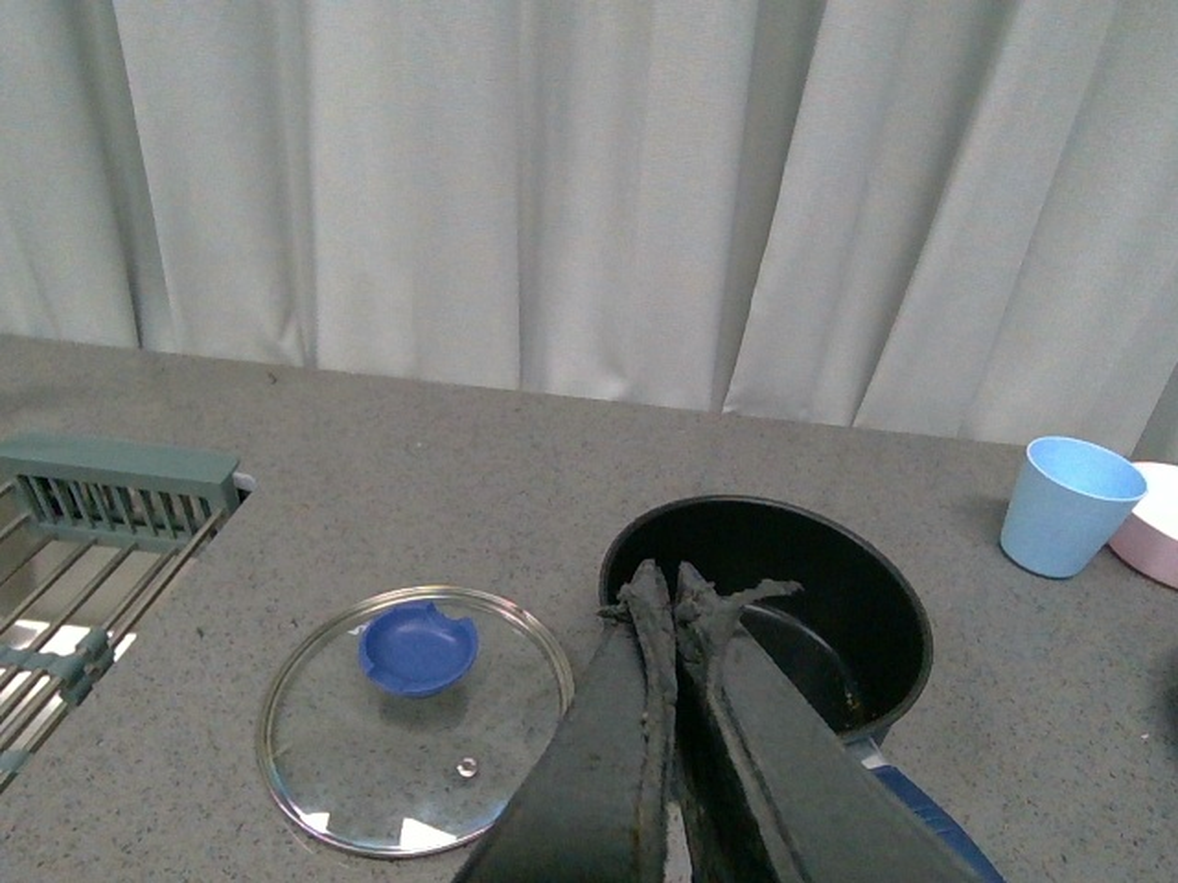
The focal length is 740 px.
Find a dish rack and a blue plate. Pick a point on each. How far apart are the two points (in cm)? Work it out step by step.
Dish rack: pixel (107, 516), depth ≈ 60.8 cm
Blue plate: pixel (418, 652), depth ≈ 38.1 cm
Difference across the image ≈ 31.8 cm
Depth difference = 60.8 − 38.1 = 22.7 cm
Distance = √(difference across the image² + depth difference²) = √(31.8² + 22.7²) = 39.1 cm
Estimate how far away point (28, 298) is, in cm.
72.6
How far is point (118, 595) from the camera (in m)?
0.550
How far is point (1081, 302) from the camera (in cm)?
61.4
